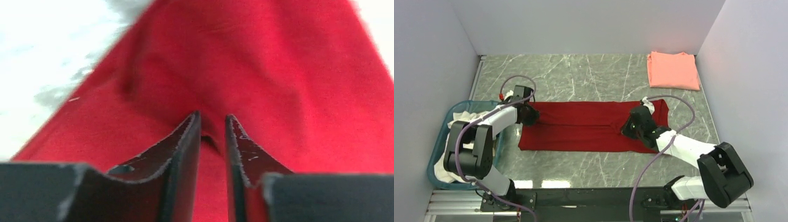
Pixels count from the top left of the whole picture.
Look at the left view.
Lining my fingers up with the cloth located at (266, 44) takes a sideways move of 3.0 cm right.
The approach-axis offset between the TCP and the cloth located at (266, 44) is 3.7 cm.
